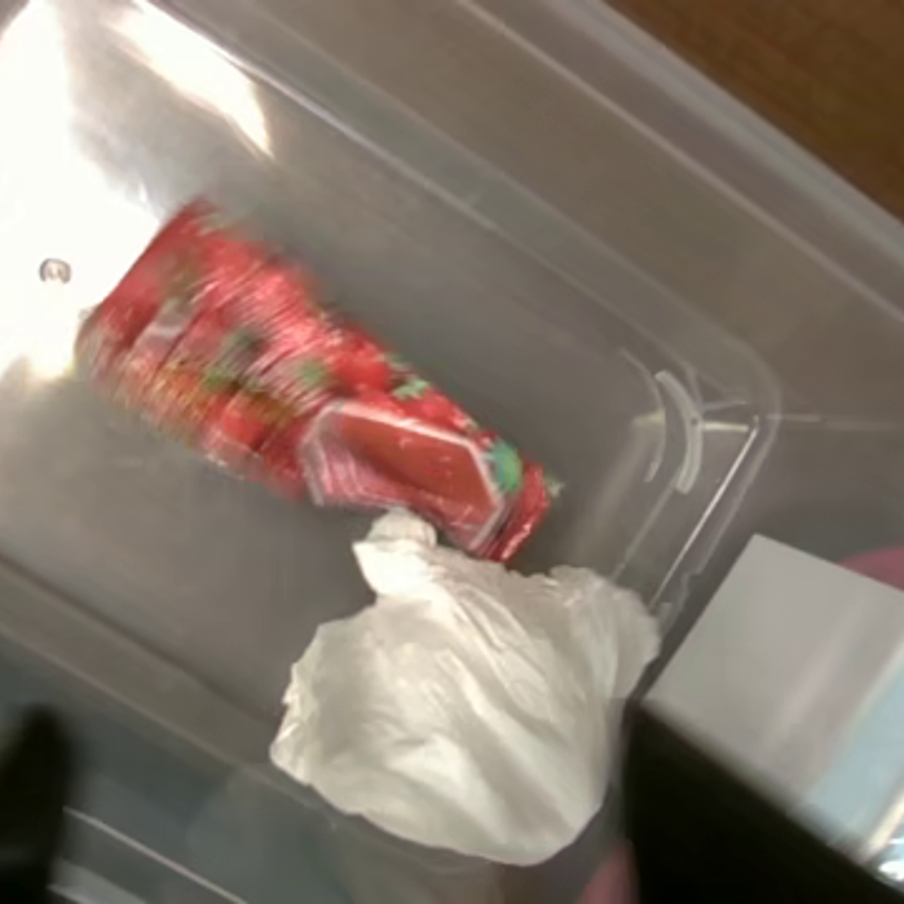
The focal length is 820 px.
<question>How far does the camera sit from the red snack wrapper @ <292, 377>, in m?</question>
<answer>about 0.228 m</answer>
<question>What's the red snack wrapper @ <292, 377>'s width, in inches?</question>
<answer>about 2.0 in</answer>
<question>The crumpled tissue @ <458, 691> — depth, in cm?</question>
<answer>about 20.3 cm</answer>
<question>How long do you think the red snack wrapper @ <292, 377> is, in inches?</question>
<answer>about 5.4 in</answer>
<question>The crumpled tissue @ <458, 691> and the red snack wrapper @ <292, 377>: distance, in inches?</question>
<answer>about 3.7 in</answer>
